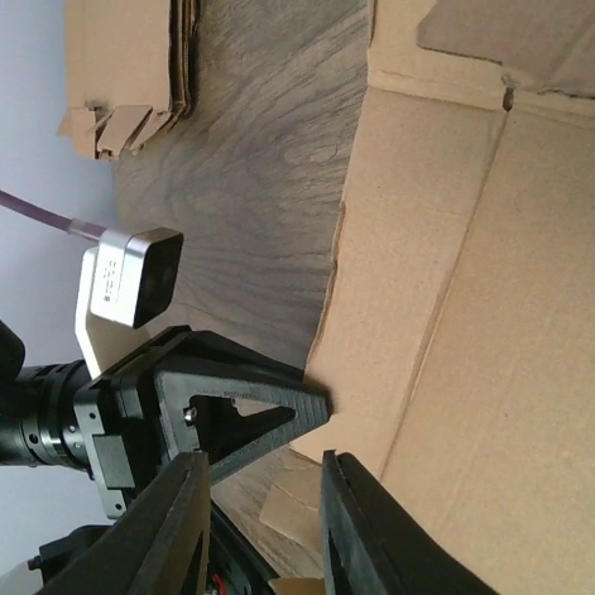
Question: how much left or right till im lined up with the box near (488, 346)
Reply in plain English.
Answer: 79 millimetres to the right to line up with the box near (488, 346).

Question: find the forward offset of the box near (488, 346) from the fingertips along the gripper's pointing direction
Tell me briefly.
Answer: Estimated 80 millimetres.

